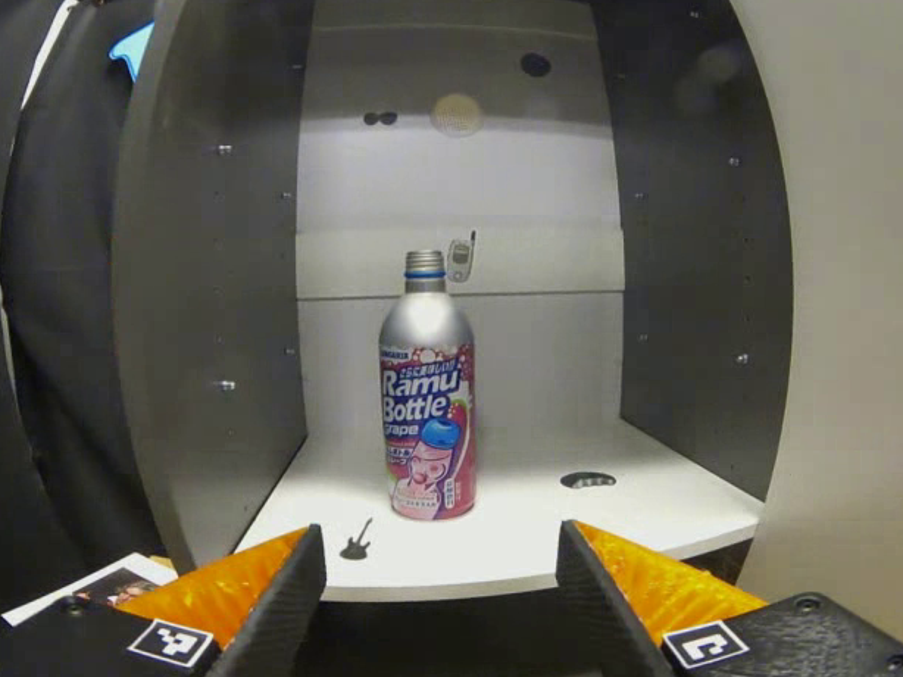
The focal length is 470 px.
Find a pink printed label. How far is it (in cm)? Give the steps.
Location: (424, 370)
Edges: (384, 433), (473, 431)
Apparent size = √((473 − 384)² + (433 − 431)²) = 89 px
True size ≈ 5.7 cm
Depth = focal length × true size ÷ apparent size = 470 × 5.7 ÷ 89 = 30.1 cm
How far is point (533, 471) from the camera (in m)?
0.364
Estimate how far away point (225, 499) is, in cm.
24.2
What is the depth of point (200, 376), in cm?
23.4
